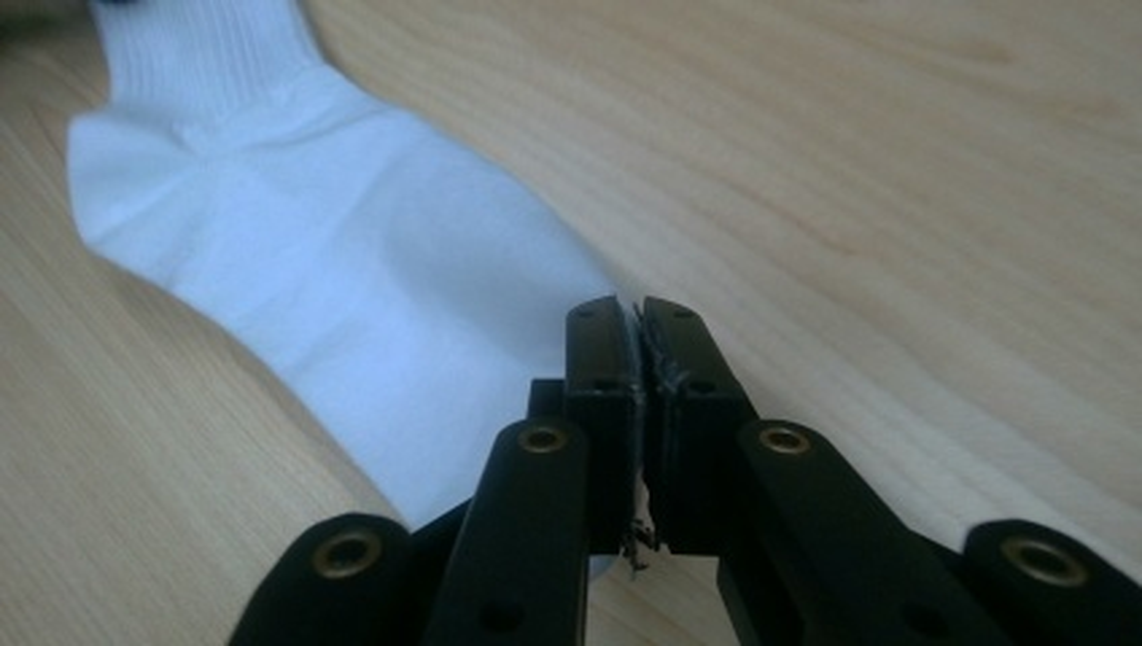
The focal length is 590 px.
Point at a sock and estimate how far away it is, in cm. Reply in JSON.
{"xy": [270, 195], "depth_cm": 18.4}
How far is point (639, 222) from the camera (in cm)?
18.1
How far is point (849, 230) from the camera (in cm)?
17.7
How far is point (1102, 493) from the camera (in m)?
0.147
